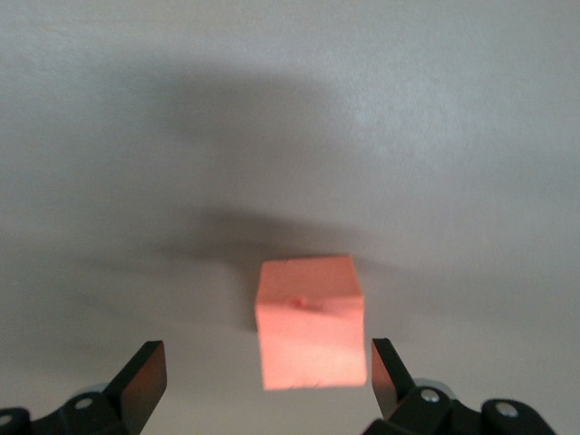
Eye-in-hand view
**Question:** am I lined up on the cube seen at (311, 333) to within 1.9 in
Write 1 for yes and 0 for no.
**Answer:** 1

